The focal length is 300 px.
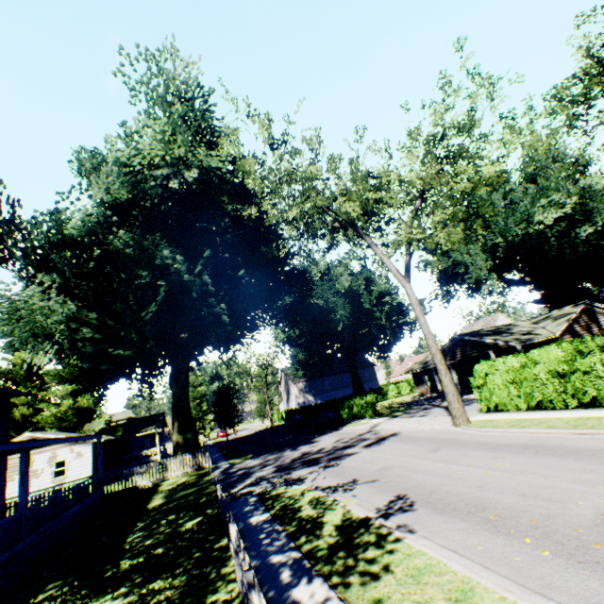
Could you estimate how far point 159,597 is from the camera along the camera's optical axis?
23.1ft

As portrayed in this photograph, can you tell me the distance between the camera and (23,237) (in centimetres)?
1725

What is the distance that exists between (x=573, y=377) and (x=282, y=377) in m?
60.0

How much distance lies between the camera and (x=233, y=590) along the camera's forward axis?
260 inches

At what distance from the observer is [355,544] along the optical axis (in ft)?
23.1

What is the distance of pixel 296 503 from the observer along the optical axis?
10812 mm

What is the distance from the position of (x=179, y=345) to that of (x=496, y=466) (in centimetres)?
2052

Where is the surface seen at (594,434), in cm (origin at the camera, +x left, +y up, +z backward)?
(-1025, -465, -1059)

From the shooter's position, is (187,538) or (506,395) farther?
(506,395)

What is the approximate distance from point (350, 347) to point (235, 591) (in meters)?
49.5

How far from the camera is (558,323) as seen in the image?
26.5 meters

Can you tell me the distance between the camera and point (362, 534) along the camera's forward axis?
738 cm

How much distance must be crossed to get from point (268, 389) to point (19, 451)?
210 feet

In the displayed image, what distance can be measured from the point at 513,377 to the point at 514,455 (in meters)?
8.03

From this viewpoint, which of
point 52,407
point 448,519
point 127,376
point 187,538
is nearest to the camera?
point 448,519

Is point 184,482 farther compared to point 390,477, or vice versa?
point 184,482

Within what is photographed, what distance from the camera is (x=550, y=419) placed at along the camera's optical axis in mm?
13461

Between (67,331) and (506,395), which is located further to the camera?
(67,331)

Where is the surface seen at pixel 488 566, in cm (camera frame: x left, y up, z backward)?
(-331, -470, -537)

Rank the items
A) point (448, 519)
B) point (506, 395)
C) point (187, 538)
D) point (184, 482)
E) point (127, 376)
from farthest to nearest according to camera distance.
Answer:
point (127, 376), point (184, 482), point (506, 395), point (187, 538), point (448, 519)

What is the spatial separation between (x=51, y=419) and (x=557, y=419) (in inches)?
1780

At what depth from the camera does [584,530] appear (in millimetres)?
5648

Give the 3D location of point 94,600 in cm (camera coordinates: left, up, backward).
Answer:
(524, -756, -764)
